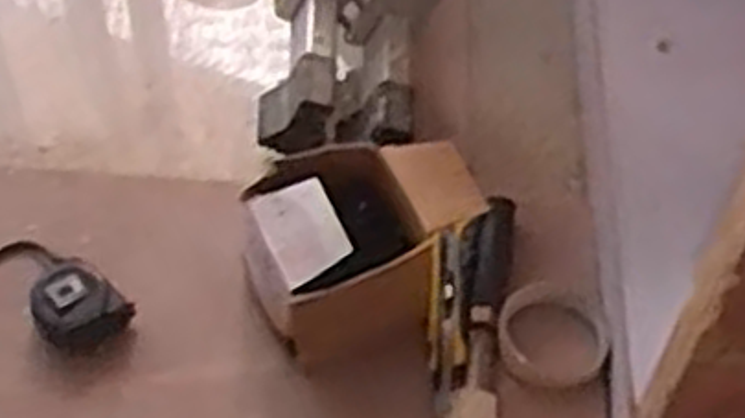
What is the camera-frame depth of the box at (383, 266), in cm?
99.3
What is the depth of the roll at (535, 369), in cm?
99.2
